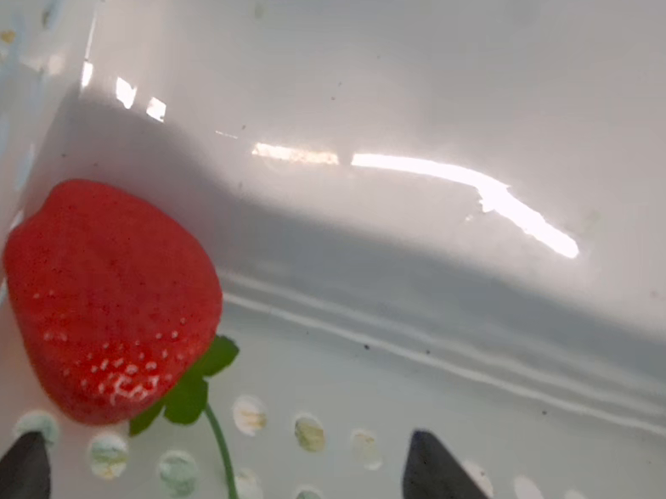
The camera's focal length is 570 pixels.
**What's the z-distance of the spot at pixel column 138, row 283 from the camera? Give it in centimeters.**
Around 11.3 centimeters.

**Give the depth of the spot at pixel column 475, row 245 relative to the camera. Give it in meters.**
Around 0.143 meters.

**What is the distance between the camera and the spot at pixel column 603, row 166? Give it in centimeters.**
Around 13.3 centimeters.

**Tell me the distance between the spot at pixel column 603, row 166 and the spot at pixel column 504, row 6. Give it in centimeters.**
Around 4.3 centimeters.

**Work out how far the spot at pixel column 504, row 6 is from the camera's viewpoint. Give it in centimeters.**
Around 10.8 centimeters.

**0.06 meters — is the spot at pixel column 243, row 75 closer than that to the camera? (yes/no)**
No.

